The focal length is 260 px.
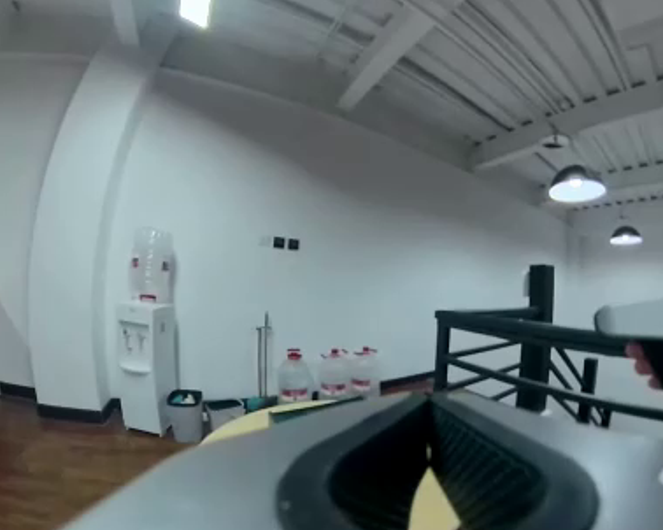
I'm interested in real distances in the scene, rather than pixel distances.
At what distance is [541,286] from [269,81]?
269.8cm

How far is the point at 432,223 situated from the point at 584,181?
1564 mm

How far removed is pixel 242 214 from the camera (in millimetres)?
2051

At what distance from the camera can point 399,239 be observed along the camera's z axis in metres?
2.517

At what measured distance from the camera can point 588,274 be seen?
371.5 cm

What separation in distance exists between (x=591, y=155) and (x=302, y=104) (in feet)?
11.542

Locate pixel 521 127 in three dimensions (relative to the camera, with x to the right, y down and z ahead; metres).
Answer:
(1.934, -1.548, 2.142)

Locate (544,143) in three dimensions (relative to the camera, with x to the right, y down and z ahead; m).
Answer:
(1.715, -1.084, 1.618)

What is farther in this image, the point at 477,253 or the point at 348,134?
the point at 477,253

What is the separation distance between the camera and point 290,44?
1.854m

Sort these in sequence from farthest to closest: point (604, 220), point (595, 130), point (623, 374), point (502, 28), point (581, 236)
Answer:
point (581, 236) → point (604, 220) → point (623, 374) → point (595, 130) → point (502, 28)

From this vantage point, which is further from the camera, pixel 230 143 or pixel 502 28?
pixel 230 143

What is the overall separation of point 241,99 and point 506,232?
11.513 feet

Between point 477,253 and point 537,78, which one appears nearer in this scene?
point 537,78

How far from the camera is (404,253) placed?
253.8 centimetres

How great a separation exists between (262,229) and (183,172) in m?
0.711

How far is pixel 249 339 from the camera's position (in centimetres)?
204.4

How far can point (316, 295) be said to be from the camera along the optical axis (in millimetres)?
2232

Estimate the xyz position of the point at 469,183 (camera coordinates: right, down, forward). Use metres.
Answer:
(1.654, -1.049, 2.882)

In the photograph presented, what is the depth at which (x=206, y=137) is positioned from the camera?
192.8cm

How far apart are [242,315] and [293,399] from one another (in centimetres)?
72.6

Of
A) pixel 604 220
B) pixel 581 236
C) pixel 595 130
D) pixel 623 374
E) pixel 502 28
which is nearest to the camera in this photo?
pixel 502 28

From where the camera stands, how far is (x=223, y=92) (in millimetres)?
1944
